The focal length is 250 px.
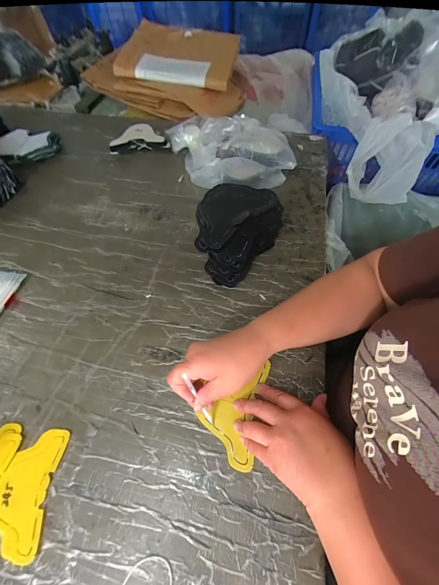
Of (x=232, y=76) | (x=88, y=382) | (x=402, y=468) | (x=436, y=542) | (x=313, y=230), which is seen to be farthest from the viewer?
(x=232, y=76)

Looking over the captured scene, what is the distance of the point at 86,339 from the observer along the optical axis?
1.349 feet

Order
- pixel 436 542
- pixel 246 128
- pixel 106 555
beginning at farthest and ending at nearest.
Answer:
1. pixel 246 128
2. pixel 106 555
3. pixel 436 542

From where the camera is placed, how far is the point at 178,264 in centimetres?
47.4

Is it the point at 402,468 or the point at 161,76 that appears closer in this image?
the point at 402,468

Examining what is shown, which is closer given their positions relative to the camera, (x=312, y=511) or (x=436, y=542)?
(x=436, y=542)

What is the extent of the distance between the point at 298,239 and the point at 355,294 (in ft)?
0.67

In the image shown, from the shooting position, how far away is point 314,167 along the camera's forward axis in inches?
23.56

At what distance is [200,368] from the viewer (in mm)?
280

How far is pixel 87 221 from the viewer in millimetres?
536

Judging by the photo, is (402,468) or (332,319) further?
(332,319)

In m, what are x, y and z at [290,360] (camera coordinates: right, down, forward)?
(0.105, 0.101, 0.378)

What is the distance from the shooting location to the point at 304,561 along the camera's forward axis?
270 mm

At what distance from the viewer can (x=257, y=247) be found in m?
0.46

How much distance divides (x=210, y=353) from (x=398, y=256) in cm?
25.4

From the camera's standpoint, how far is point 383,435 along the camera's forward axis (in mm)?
217

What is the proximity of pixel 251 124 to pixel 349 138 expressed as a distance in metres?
0.28

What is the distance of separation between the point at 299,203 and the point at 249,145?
0.16 metres

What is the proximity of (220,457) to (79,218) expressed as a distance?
1.717 feet

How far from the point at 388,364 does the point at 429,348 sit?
34 mm

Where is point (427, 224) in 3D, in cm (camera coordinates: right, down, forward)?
(58.6, -19.3, 71.7)

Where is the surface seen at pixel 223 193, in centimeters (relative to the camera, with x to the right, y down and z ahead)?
(0.7, -16.7, 43.0)

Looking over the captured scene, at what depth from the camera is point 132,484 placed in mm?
314
